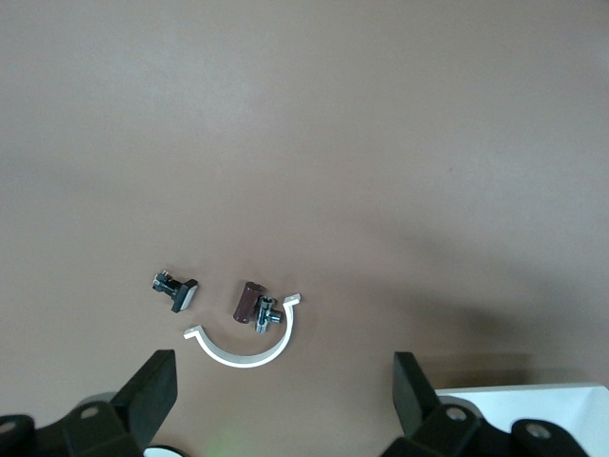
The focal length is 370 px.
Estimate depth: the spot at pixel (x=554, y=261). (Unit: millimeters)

590 millimeters

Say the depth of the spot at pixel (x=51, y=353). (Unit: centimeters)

63 centimeters

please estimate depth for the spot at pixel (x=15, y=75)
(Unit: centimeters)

54 centimeters

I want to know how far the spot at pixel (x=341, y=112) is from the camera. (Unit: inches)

21 inches

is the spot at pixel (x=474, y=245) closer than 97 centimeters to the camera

yes

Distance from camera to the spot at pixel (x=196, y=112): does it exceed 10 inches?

yes

